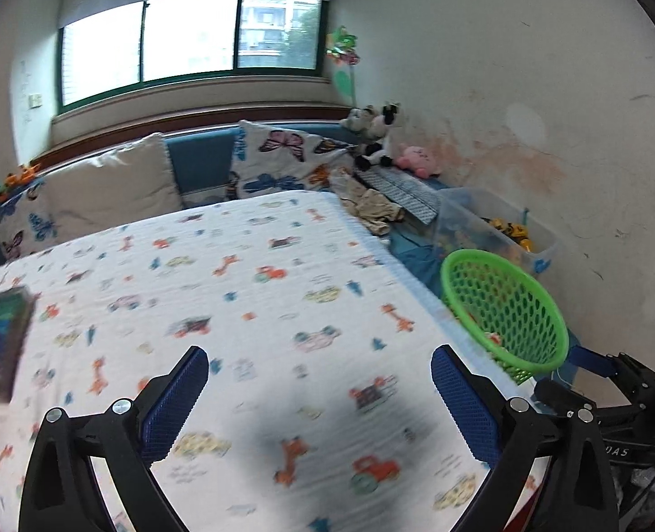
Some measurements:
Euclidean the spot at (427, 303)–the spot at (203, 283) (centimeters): 31
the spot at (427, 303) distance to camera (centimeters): 37
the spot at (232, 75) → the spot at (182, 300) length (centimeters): 194
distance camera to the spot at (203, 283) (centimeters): 36
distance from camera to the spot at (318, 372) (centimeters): 27
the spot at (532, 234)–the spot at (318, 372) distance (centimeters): 99
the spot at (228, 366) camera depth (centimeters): 26
